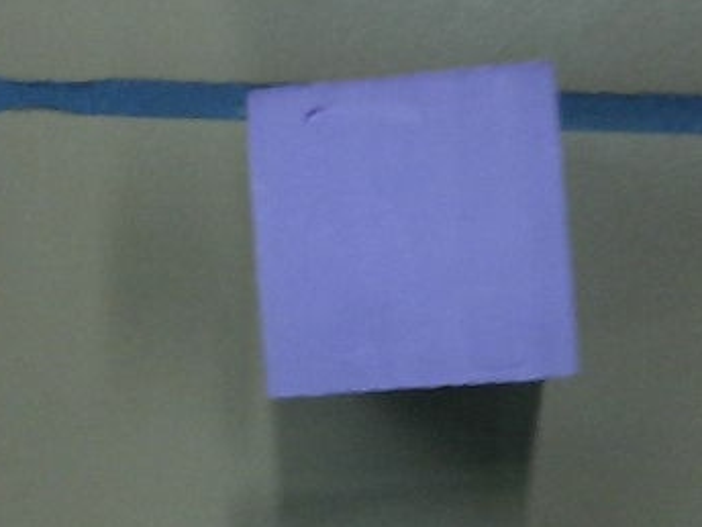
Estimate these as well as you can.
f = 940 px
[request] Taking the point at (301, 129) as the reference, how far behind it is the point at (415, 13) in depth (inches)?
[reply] approximately 2 in
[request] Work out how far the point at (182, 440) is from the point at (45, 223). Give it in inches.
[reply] approximately 3 in
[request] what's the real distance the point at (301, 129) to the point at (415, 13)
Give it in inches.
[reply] approximately 3 in
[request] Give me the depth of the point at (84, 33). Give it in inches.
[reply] approximately 10 in
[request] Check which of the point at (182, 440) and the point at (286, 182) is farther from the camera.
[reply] the point at (182, 440)
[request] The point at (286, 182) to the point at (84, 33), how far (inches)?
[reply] approximately 4 in
